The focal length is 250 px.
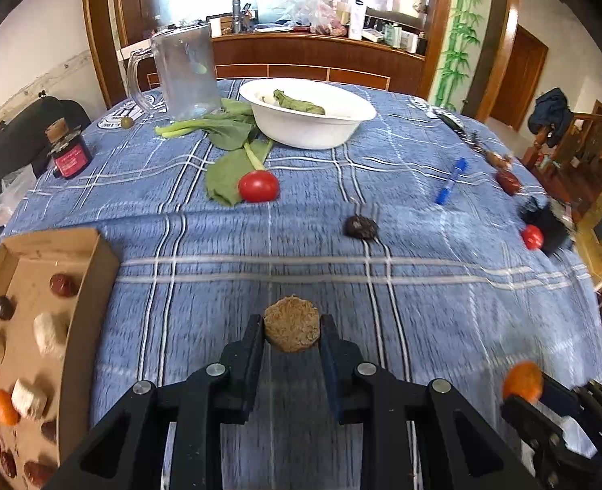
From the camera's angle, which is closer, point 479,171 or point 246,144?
point 246,144

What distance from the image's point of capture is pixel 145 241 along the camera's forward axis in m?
0.175

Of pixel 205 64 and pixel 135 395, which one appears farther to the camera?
pixel 205 64

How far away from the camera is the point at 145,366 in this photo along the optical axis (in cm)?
12.0

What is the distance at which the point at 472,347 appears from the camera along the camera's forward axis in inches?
5.46

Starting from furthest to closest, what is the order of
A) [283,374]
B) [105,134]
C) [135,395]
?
[105,134] → [283,374] → [135,395]

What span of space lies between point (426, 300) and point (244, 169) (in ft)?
0.644

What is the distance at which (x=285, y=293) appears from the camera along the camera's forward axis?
6.20 inches

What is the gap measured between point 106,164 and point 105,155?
0.111 ft

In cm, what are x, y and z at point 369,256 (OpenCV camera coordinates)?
(5.0, 0.8, 17.8)

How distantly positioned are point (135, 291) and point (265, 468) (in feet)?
0.484

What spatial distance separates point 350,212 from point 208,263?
0.115 metres

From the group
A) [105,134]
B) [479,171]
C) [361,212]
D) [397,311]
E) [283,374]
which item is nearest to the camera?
[283,374]

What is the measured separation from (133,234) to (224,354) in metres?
0.156

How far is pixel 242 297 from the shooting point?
0.505 feet

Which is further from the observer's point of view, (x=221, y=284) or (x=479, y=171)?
(x=479, y=171)

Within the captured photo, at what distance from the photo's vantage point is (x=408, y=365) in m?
0.133

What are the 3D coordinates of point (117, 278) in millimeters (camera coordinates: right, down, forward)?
(-143, 25, 155)

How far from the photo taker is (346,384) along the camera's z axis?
70 mm

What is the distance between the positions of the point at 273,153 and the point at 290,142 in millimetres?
22

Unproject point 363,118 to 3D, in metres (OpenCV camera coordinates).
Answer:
(0.063, -0.126, 0.219)

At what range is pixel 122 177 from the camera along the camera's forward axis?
0.229 m

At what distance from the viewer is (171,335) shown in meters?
0.135
